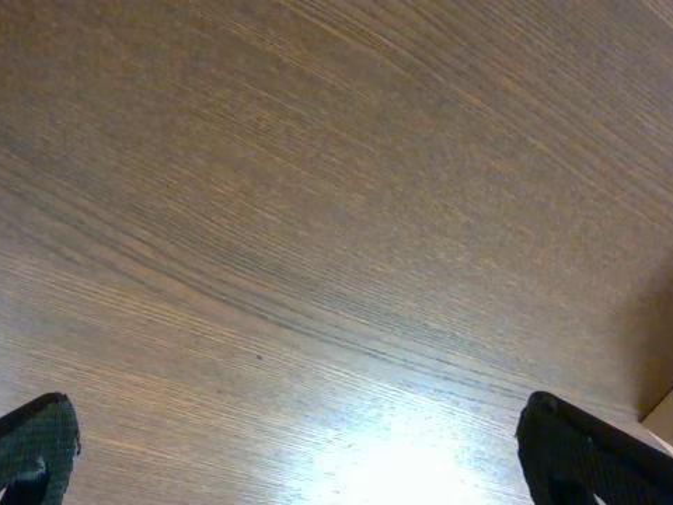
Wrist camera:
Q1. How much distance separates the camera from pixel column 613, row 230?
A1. 32.7 cm

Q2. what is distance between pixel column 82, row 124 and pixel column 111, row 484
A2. 21.7 cm

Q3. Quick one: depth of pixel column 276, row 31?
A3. 23.3 cm

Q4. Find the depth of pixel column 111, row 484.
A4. 27.3 cm

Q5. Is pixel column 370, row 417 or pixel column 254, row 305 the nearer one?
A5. pixel column 254, row 305

